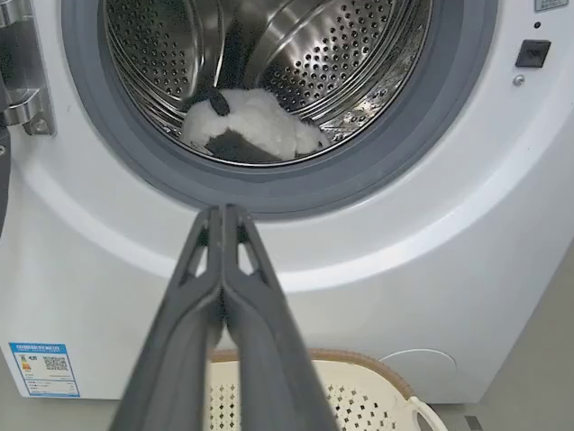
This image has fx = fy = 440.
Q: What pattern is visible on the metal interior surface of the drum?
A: Small round perforations
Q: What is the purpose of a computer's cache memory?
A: Cache memory stores frequently used data close to the processor so that it can be accessed more quickly.
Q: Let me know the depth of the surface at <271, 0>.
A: I'd estimate 61.6 cm.
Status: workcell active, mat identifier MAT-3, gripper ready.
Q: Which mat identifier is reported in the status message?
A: MAT-3
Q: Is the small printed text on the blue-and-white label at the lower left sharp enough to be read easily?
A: No, the small print on that label is too blurred to be read easily.
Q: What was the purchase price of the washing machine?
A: The purchase price cannot be determined from the photo.
